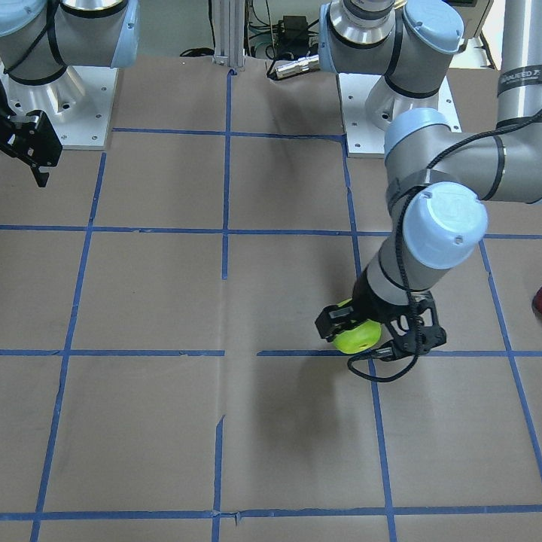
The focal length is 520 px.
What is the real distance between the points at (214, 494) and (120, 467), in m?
0.142
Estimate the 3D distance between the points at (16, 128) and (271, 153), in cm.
60.9
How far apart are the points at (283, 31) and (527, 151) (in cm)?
191.3
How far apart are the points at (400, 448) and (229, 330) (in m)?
0.324
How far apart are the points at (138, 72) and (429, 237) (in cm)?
89.5
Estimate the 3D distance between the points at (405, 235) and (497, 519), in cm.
48.5
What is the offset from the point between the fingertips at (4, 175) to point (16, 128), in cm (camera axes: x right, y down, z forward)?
5.2, -3.3, -8.2
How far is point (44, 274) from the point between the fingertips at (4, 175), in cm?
31.9
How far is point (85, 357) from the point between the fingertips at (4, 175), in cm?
33.2
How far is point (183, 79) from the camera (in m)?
1.165
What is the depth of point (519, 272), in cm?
95.6
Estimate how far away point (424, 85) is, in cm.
99.8
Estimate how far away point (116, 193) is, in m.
1.004
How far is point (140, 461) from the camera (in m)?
0.765
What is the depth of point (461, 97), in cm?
118.1
